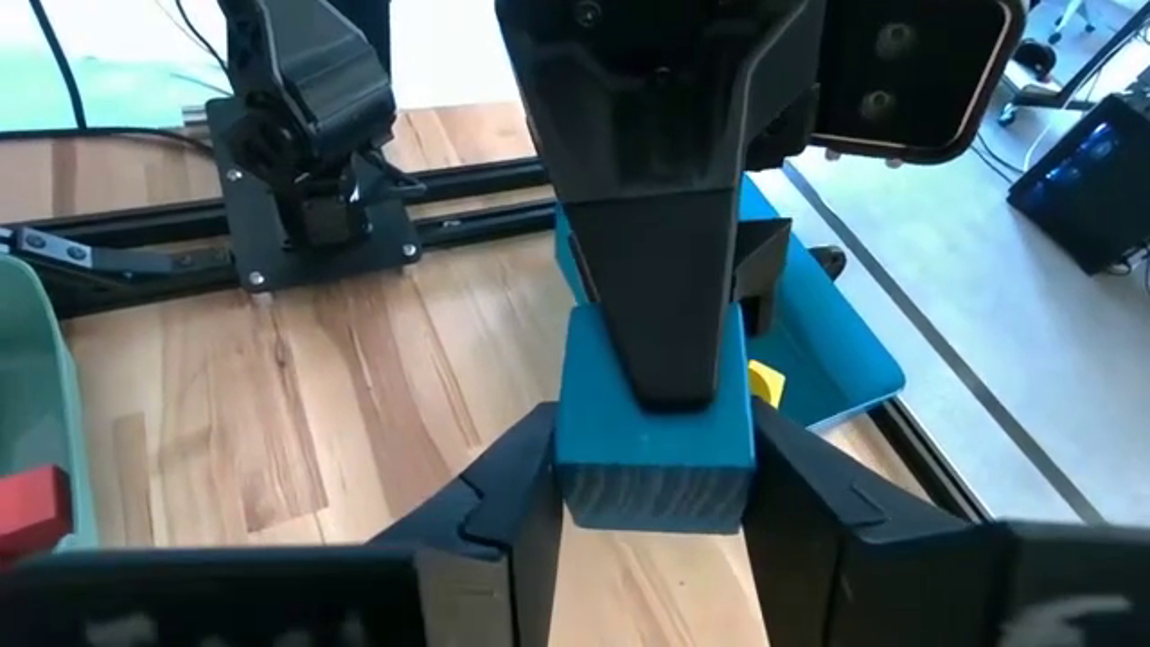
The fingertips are 11.0 inches off the table.
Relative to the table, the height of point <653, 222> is 12.3 inches.
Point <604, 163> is 12.4 inches above the table.
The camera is 14.7 inches above the table.
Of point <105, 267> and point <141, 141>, point <141, 141> is lower.
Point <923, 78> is 12.4 inches above the table.
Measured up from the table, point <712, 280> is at 12.3 inches.
